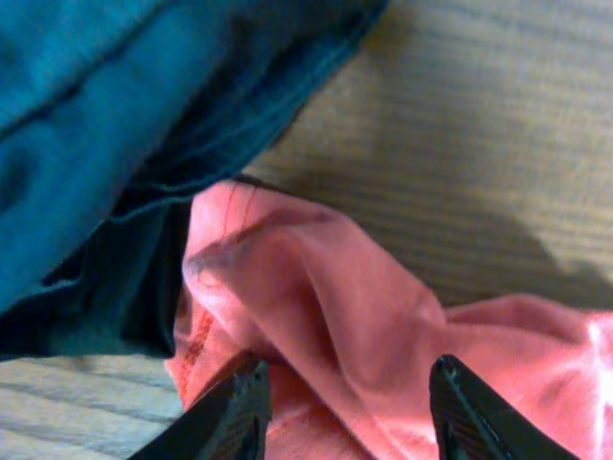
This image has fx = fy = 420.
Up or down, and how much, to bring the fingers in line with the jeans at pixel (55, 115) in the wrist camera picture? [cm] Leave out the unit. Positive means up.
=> +6.2
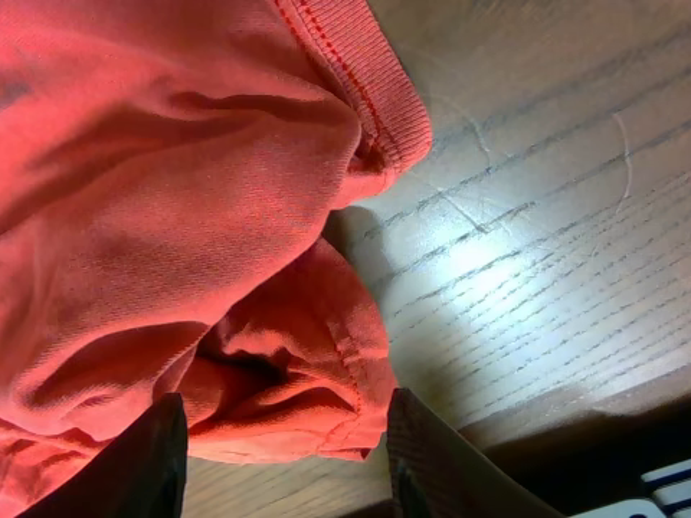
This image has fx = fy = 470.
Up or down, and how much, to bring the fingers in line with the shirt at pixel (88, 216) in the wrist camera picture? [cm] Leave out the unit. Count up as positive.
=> +2.3
